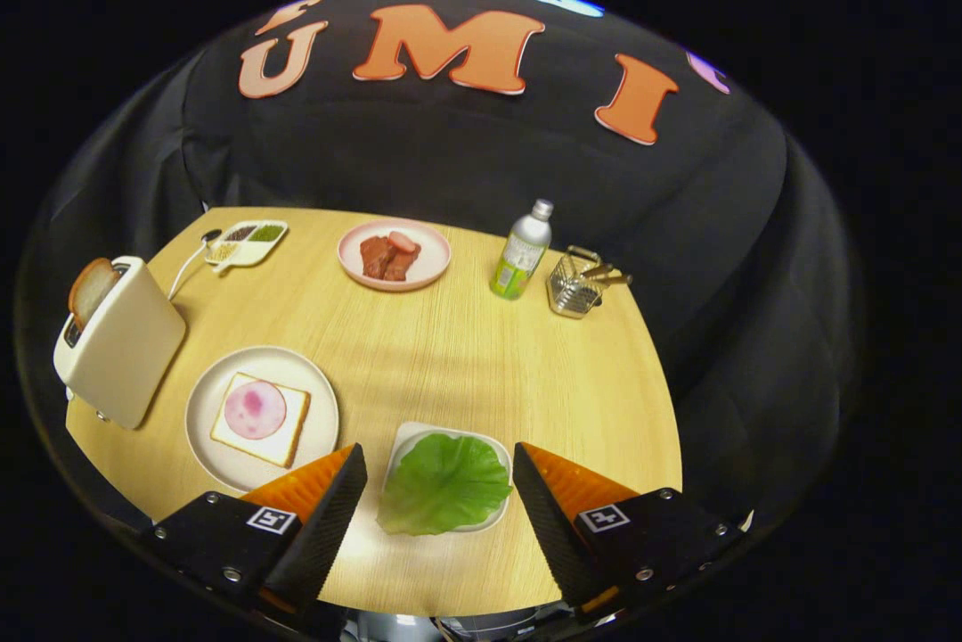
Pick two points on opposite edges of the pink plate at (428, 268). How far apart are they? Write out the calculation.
True size ≈ 20.6 cm
Edge pixels: (338, 255), (450, 255)
Size in the image = 450 - 338 = 112 px
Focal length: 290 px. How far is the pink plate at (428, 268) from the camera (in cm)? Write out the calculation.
Depth = focal length × true size / size in the image = 290 × 20.6 / 112 = 53.3 cm
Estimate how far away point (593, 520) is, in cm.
6.2
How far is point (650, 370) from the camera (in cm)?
44.4
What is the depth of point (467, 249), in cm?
59.5
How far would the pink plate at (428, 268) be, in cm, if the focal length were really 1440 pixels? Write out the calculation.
Depth = focal length × true size / size in the image = 1440 × 20.6 / 112 = 264.9 cm
